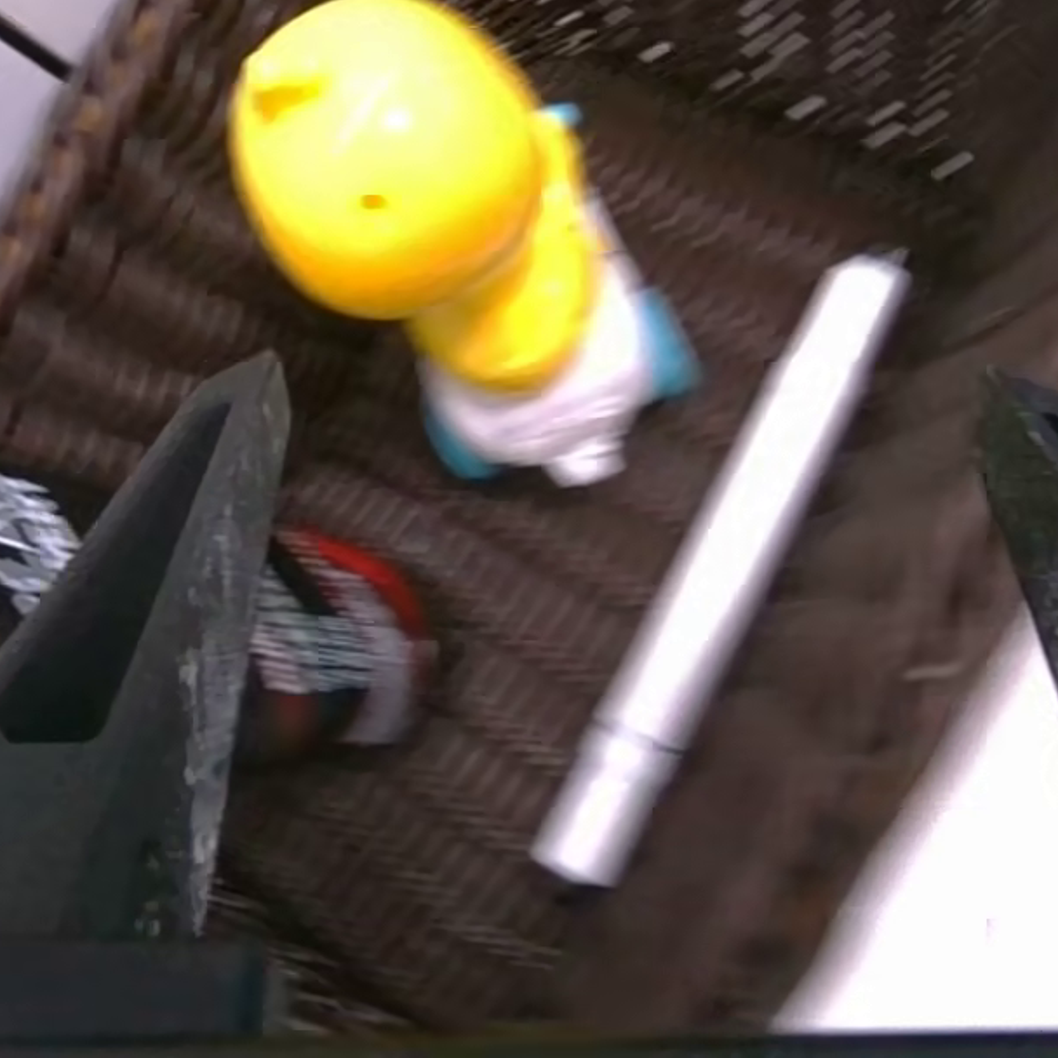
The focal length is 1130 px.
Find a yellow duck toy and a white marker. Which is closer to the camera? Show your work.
Yellow duck toy: at (428, 220), depth ≈ 17.6 cm
White marker: at (754, 507), depth ≈ 26.1 cm
Comparison: 17.6 < 26.1
Answer: yellow duck toy
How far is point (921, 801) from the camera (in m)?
0.155
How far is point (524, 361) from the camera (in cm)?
22.2
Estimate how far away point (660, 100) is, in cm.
29.3
